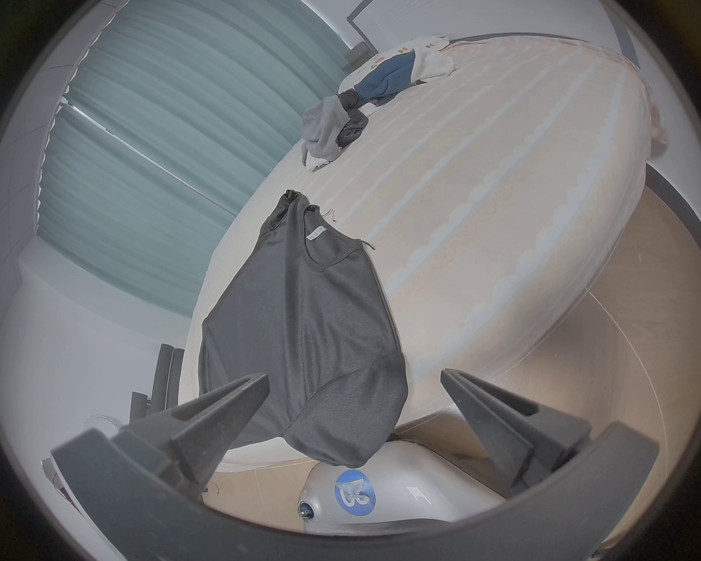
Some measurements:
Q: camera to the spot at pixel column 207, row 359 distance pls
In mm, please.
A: It's roughly 445 millimeters from the lens.
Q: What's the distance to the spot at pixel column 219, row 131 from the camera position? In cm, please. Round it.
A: That's 102 centimeters.
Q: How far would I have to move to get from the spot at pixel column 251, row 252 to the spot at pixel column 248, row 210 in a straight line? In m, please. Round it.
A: approx 0.69 meters
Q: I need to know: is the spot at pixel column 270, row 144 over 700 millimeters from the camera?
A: Yep
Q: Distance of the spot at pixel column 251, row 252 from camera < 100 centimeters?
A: Yep
